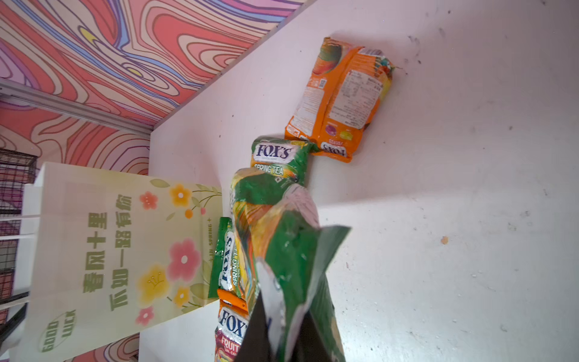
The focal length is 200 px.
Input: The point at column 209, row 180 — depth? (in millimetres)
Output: 488 millimetres
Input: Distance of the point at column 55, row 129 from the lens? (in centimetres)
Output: 61.0 centimetres
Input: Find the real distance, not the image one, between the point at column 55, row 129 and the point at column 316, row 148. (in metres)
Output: 0.794 metres
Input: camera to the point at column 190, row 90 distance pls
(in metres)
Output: 0.618 metres
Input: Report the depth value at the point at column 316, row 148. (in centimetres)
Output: 30.0 centimetres
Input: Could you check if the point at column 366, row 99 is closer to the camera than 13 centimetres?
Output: Nope
